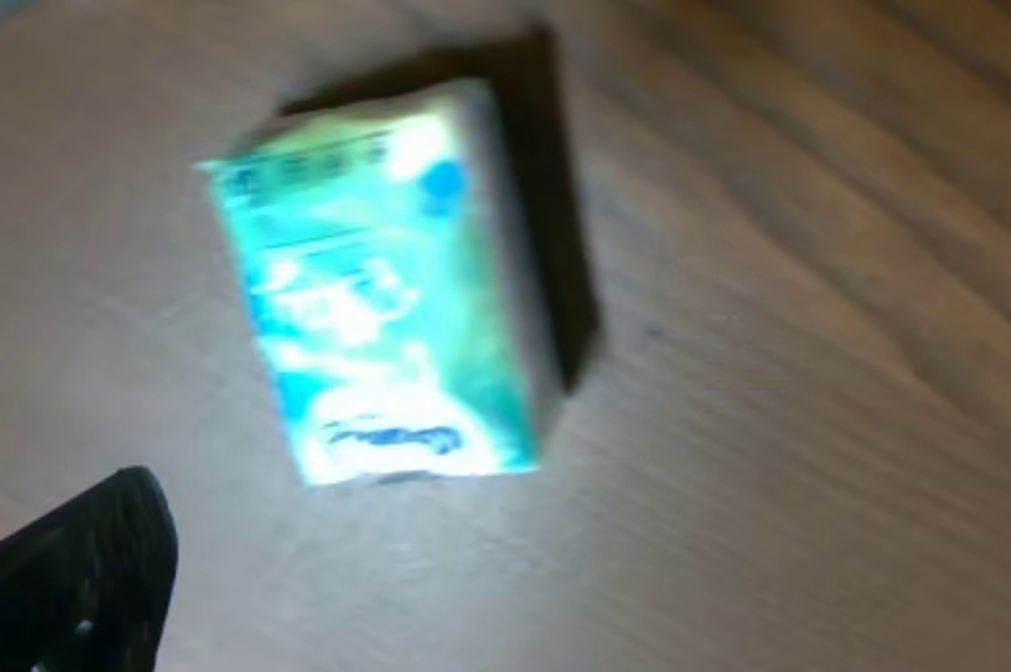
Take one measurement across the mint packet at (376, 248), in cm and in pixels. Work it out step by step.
Real size ≈ 6.9 cm
Opposite edges: (343, 110), (430, 474)
Apparent size = sqrt((430 - 343)^2 + (474 - 110)^2) = 374 px
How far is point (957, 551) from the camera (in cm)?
18.1
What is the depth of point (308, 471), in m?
0.163
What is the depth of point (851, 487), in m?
0.180
